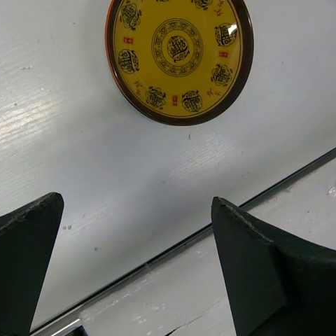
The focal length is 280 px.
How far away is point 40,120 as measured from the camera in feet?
0.82

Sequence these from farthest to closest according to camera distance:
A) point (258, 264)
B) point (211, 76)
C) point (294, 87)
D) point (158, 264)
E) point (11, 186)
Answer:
point (294, 87) > point (158, 264) > point (211, 76) > point (11, 186) > point (258, 264)

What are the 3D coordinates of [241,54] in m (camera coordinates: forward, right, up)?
(0.288, 0.075, 0.117)

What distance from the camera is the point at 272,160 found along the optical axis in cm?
35.5

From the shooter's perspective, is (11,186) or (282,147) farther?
(282,147)

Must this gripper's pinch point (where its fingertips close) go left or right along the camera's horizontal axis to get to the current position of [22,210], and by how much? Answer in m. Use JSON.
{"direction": "left", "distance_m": 0.043}

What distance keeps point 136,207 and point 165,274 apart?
0.294 feet

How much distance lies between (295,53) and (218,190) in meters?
0.19

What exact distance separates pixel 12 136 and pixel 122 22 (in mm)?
144

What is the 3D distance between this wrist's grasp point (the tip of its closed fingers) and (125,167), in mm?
143

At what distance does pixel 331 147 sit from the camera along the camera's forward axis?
385 mm

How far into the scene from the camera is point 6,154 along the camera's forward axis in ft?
0.80

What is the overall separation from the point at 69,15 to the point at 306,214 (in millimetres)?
369

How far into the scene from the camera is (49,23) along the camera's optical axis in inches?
9.47

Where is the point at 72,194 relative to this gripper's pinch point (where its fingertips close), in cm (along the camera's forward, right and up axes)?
(12.4, -7.9, -0.9)

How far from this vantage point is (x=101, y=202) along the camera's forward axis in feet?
0.94

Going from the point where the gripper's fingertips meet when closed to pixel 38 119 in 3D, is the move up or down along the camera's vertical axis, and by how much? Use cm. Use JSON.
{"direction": "up", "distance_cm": 6.4}

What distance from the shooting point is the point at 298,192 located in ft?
1.22

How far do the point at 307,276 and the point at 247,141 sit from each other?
28.6 centimetres

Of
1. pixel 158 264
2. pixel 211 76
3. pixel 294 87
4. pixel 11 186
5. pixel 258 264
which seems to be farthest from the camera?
pixel 294 87

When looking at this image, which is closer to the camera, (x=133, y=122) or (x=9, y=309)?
(x=9, y=309)

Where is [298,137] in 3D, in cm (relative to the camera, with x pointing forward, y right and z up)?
(36.3, 16.6, 3.9)

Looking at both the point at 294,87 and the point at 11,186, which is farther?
the point at 294,87

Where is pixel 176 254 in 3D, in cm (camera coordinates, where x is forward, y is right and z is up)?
(32.4, 1.0, -10.3)

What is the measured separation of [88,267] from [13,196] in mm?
110

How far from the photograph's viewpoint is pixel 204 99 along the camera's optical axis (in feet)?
0.94

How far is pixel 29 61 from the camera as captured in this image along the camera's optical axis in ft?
0.79
